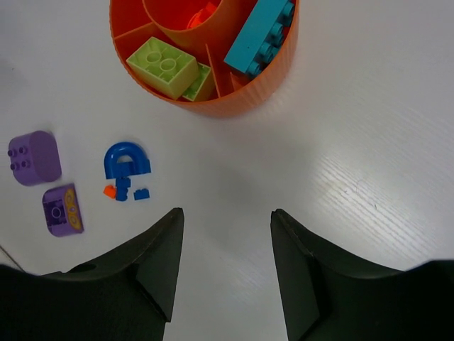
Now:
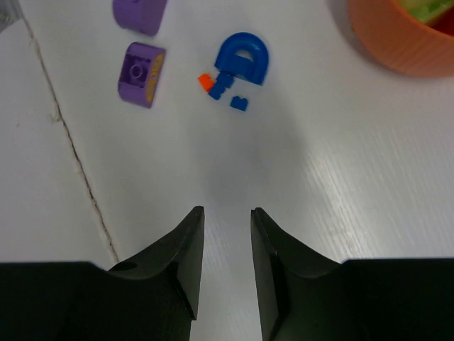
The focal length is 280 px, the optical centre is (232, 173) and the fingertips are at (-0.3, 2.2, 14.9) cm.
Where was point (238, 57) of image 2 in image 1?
[120, 163]
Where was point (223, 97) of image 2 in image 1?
[129, 196]
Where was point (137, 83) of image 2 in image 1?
[62, 220]
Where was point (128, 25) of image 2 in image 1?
[34, 183]
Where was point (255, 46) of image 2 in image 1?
[128, 148]
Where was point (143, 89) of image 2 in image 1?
[67, 222]
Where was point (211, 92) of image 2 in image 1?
[117, 197]
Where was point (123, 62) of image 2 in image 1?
[44, 210]
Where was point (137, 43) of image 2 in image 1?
[49, 190]
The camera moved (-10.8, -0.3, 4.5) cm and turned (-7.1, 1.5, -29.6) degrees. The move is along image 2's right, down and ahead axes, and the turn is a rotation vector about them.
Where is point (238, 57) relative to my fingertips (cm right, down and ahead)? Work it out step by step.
Match in image 1: (120, 163)
Lens distortion: small
With the camera's turn undone = (120, 163) rotated by (7.1, -1.5, 29.6) degrees = (138, 71)
Parallax in x = 138 - 238 = -100 px
Pixels from centre = 138 - 232 = -94 px
Depth = (focal length * move right - pixels from centre * move ahead) / parallax = (280 * (-10.8) - (-94) * 4.5) / (-100) = (-3024 - (-423)) / (-100) = -2601 / (-100) = 26.0 cm
Right of the camera = (x - centre x) * depth / focal length = (238 - 232) * 26.0 / 280 = 0.6 cm
Down from the camera = (y - centre y) * depth / focal length = (57 - 173) * 26.0 / 280 = -10.8 cm
From the fingertips = (right, down, depth) - fingertips = (0.6, -10.8, 26.0) - (-0.3, 2.2, 14.9) = (0.9, -13.0, 11.1) cm
Is that point where the fingertips would close? no
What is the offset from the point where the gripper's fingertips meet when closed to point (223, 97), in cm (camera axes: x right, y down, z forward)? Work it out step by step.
Match in image 1: (129, 196)
Lens distortion: small
With the camera's turn undone = (129, 196) rotated by (7.1, -1.5, 29.6) degrees = (131, 106)
Parallax in x = 131 - 223 = -92 px
Pixels from centre = 131 - 232 = -101 px
Depth = (focal length * move right - pixels from centre * move ahead) / parallax = (280 * (-10.8) - (-101) * 4.5) / (-92) = (-3024 - (-454.5)) / (-92) = -2569.5 / (-92) = 27.9 cm
Right of the camera = (x - centre x) * depth / focal length = (223 - 232) * 27.9 / 280 = -0.9 cm
Down from the camera = (y - centre y) * depth / focal length = (97 - 173) * 27.9 / 280 = -7.6 cm
From the fingertips = (right, down, depth) - fingertips = (-0.9, -7.6, 27.9) - (-0.3, 2.2, 14.9) = (-0.6, -9.8, 13.0) cm
Is that point where the fingertips would close? no
